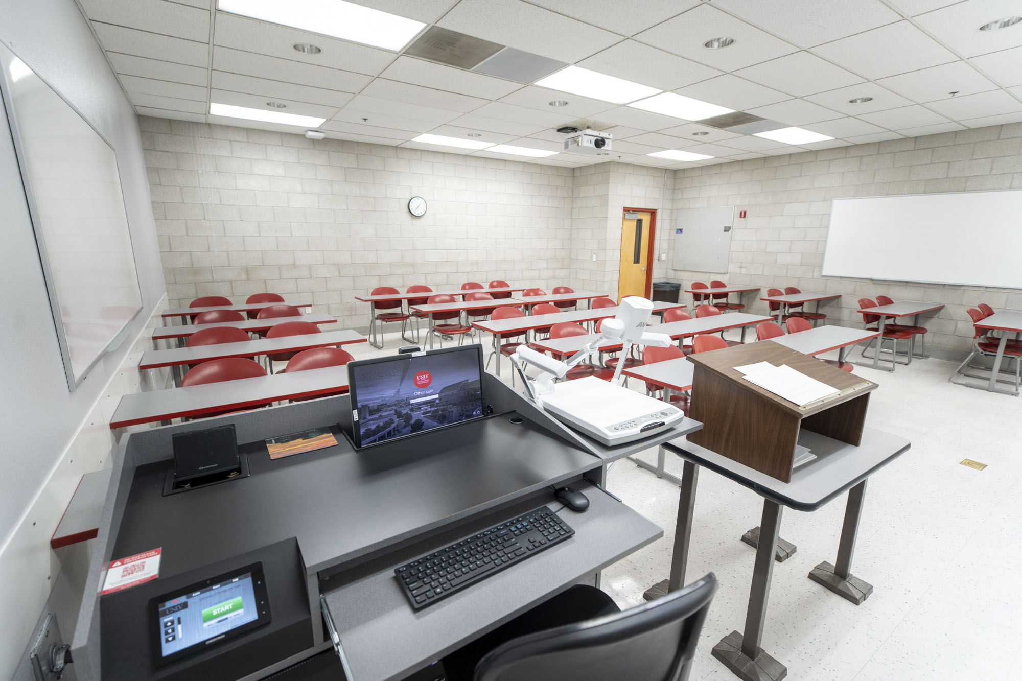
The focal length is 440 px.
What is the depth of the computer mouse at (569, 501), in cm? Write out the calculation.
Opposite edges: (556, 489), (586, 510)
True span ≈ 11.0 cm
Span in the image = √((586 - 556)² + (510 - 489)²) = 37 px
Depth = focal length × true span / span in the image = 440 × 11.0 / 37 = 130.8 cm
